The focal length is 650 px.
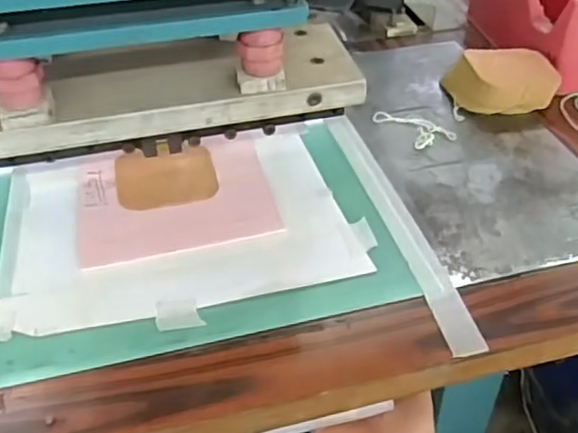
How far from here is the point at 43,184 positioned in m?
0.542

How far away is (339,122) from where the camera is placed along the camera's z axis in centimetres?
60.8

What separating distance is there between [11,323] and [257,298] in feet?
0.538

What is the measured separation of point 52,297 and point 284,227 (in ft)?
0.569

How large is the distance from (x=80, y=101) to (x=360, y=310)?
0.238 metres

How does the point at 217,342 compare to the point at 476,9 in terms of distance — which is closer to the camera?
the point at 217,342

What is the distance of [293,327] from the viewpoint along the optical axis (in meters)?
0.431

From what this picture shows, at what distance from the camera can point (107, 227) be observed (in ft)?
1.641

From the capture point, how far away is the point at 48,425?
376 mm

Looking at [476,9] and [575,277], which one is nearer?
[575,277]

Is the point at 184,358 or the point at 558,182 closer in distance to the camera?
the point at 184,358

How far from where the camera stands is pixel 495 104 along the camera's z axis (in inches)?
23.54

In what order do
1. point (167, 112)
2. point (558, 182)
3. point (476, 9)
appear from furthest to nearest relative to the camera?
point (476, 9) > point (558, 182) > point (167, 112)

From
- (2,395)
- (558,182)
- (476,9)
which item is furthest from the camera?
(476,9)

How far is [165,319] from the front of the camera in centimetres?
43.3

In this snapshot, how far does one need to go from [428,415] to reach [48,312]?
271 mm

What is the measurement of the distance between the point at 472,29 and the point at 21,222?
1.800 feet

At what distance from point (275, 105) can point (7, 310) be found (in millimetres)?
230

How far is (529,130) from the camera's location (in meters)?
0.595

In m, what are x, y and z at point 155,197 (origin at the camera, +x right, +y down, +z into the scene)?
(-0.109, -0.016, 0.528)

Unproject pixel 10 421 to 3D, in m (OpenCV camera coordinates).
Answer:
(-0.162, 0.119, 0.378)

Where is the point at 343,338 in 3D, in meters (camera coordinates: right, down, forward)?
(0.036, 0.080, 0.424)

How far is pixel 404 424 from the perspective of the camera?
1.468 feet
